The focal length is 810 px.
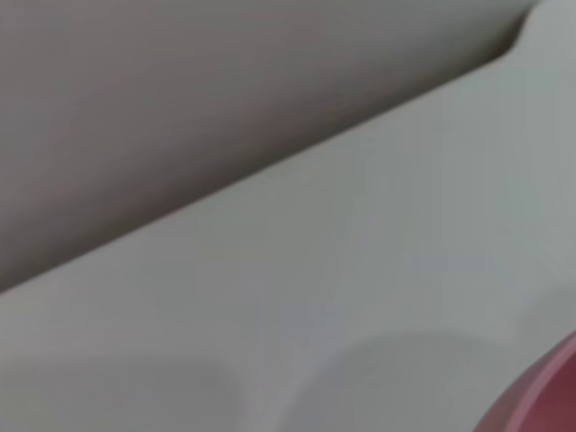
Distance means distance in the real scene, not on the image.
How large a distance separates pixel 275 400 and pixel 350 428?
1.17 inches

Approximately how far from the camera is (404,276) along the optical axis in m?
0.355

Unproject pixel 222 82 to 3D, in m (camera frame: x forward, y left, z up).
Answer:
(0.359, 0.029, 0.060)

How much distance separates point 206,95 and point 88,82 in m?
0.064

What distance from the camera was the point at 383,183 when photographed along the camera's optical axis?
1.263ft

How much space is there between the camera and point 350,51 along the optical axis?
0.400 metres

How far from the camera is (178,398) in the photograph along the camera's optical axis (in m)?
0.312

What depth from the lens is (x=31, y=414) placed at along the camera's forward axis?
30.3 cm

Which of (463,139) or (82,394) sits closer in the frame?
(82,394)

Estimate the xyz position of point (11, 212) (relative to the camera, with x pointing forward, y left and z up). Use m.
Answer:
(0.340, 0.118, 0.001)

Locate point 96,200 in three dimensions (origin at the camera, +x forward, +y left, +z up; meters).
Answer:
(0.369, 0.088, 0.007)

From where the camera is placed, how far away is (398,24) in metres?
0.407

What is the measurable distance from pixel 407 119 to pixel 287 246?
0.101m

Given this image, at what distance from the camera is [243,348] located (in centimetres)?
32.7

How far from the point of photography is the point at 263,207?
37.0 centimetres

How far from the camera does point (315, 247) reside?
36.0 cm

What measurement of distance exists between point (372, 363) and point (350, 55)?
0.514 feet

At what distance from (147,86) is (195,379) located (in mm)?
120

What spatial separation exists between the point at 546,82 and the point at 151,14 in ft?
0.747
